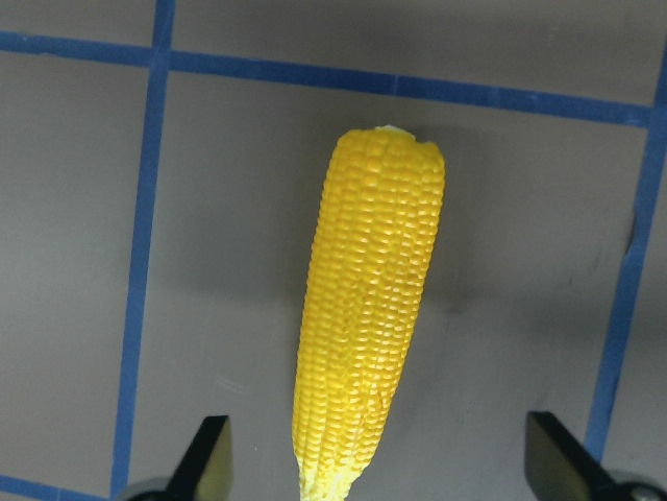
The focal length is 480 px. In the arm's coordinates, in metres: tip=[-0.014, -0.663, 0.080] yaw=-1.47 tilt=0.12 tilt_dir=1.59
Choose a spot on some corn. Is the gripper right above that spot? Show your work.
Corn: pixel (370, 335)
Where the gripper would land: (378, 381)
Offset right in the picture ≈ -0.003 m
Offset up in the picture ≈ 0.019 m
Picture right, in the arm's axes = (cos(yaw), sin(yaw)) = (cos(-1.47), sin(-1.47)) = (0.101, -0.995)
Picture up, in the arm's axes = (-sin(yaw), cos(yaw)) = (0.995, 0.101)
Move = offset right · picture right + offset up · picture up = -0.003 · (0.101, -0.995) + 0.019 · (0.995, 0.101) = (0.019, 0.005) m
Goal = tip + move = (-0.014, -0.663) + (0.019, 0.005) = (0.005, -0.658) m
Distance to move = √(0.019² + 0.005²) = 0.01965 m
Lined up (within 0.02 m)? 0.01965 < 0.02, so yes
